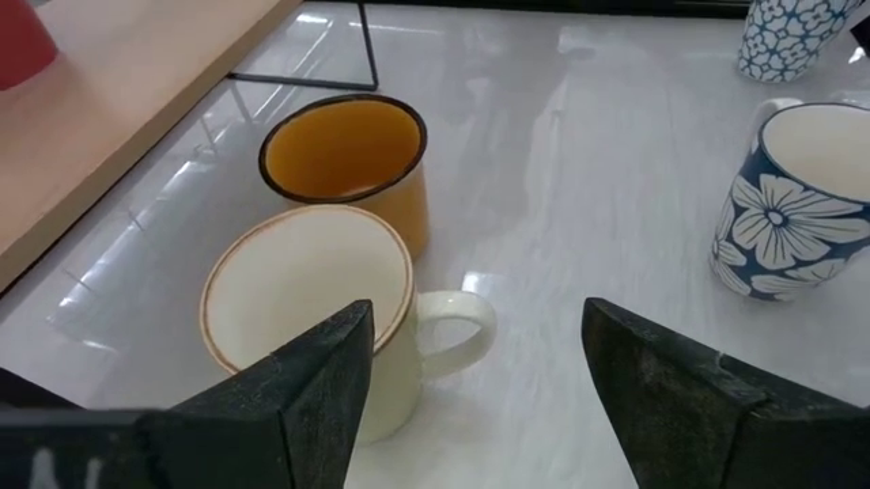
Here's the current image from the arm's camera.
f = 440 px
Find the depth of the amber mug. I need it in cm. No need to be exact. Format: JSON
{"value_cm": 35}
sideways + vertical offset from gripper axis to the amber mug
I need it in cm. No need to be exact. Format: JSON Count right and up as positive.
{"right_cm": -8, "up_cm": 1}
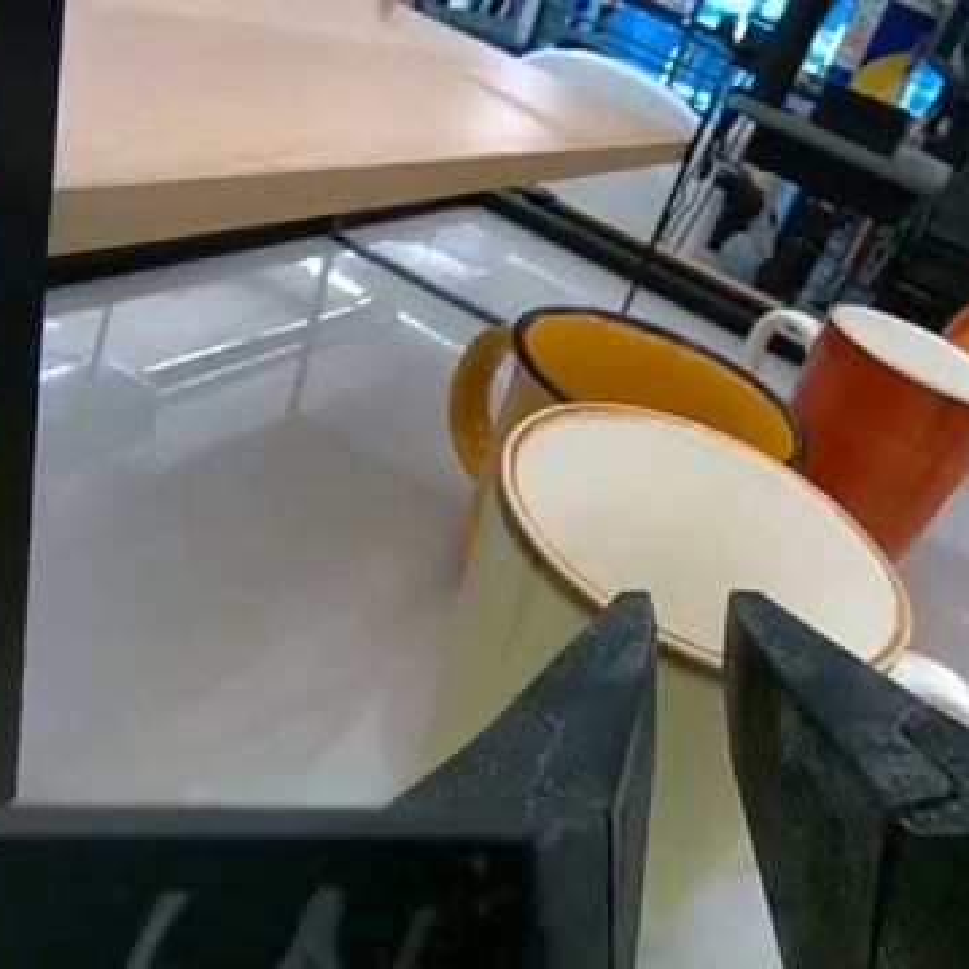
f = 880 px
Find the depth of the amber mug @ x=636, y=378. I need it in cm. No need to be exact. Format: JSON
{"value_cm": 36}
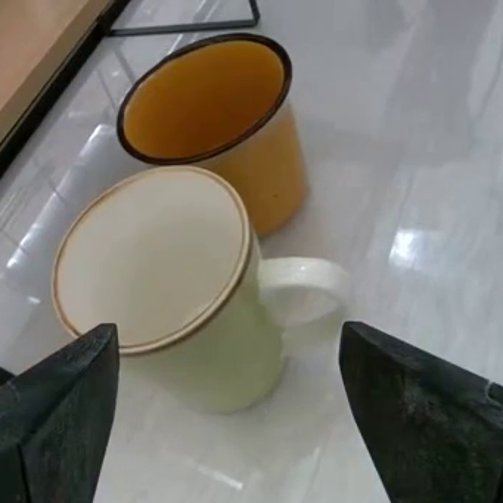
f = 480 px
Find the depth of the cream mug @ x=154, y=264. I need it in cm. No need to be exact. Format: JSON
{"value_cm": 21}
